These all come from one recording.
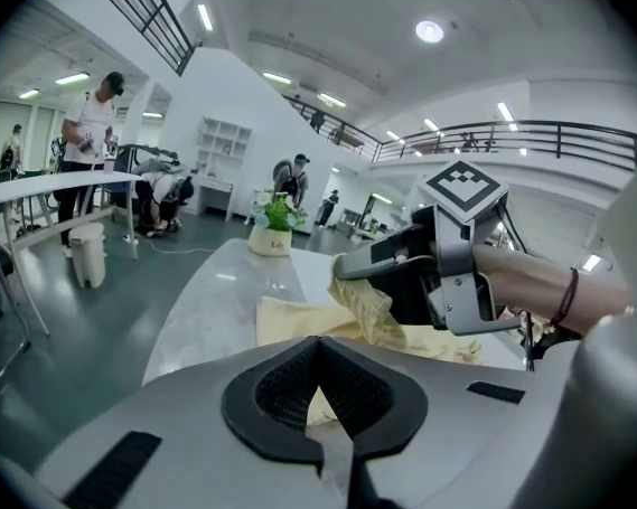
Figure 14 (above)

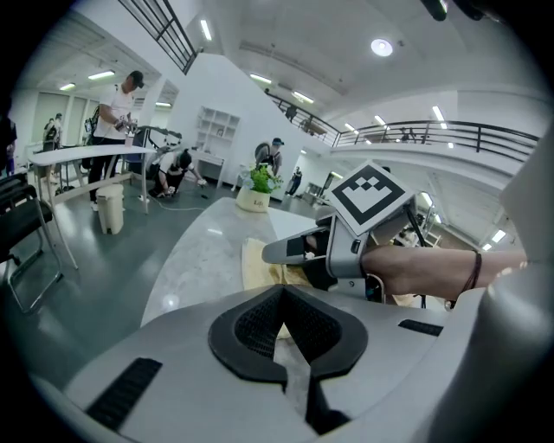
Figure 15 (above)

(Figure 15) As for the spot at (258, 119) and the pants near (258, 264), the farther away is the spot at (258, 119).
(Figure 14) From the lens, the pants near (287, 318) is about 25 cm away.
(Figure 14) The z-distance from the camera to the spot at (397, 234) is 16 cm.
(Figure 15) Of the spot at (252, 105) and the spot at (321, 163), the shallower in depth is the spot at (252, 105).
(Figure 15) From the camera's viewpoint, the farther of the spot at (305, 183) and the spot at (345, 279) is the spot at (305, 183).
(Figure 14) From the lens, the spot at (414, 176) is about 368 cm away.
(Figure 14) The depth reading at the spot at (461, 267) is 12 cm.
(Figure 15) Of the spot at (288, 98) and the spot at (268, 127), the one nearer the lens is the spot at (268, 127).
